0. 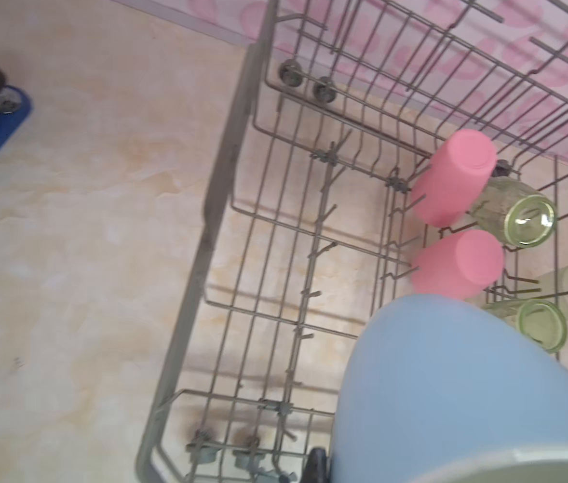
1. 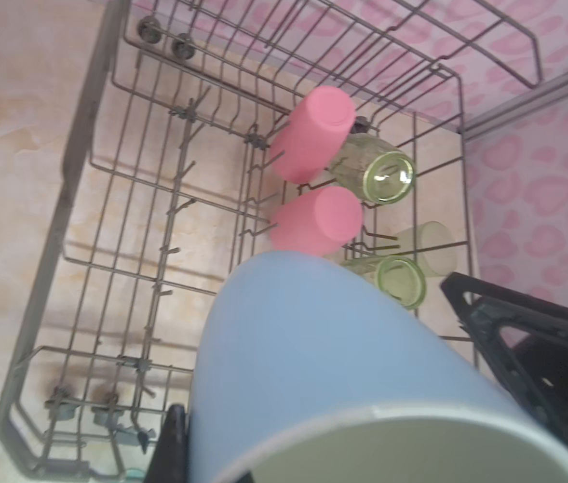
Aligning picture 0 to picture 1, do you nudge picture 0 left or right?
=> Left
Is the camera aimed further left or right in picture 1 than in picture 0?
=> Right
